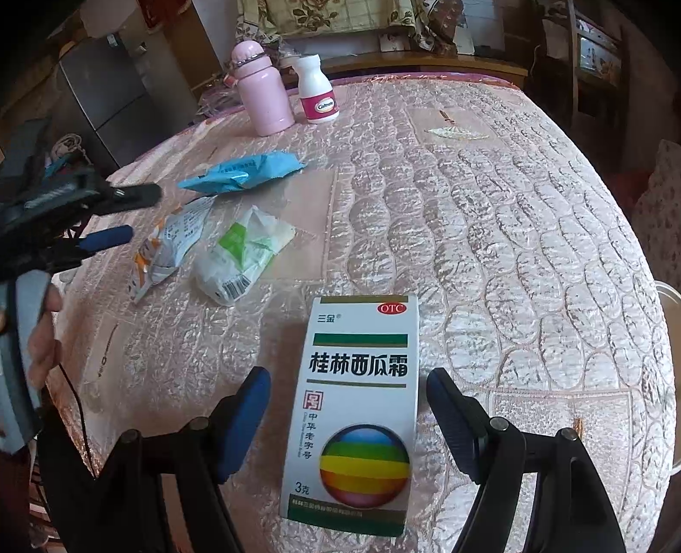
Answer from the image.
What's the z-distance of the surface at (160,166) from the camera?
508 millimeters.

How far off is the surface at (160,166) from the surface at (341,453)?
The distance is about 710 millimeters.

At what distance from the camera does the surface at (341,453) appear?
I'd estimate 81 millimeters.

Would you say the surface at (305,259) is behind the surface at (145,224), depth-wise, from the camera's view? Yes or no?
no

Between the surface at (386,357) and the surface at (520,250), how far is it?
My estimate is 123 millimeters.

